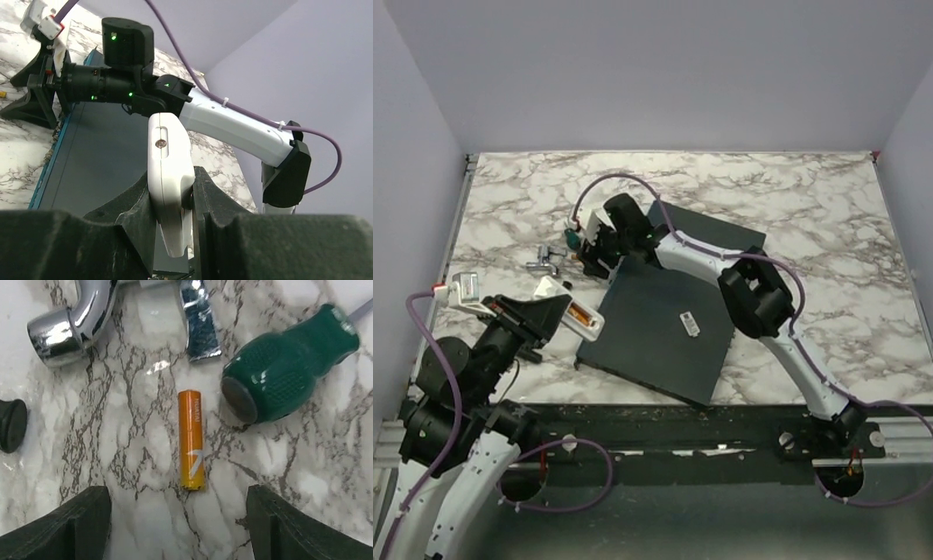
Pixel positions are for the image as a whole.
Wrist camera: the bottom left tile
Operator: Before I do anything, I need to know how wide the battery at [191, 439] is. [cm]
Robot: 1.0 centimeters
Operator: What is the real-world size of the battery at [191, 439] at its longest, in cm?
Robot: 4.4 centimeters
